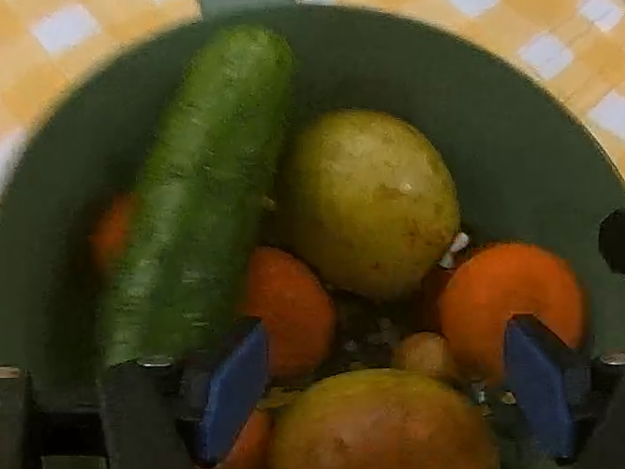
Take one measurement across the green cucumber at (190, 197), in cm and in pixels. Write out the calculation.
Physical size ≈ 3.7 cm
Opposite edges: (136, 182), (261, 218)
Apparent size = √((261 − 136)² + (218 − 182)²) = 130 px
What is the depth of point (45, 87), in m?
0.295
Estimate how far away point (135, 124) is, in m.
0.227
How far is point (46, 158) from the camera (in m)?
0.194
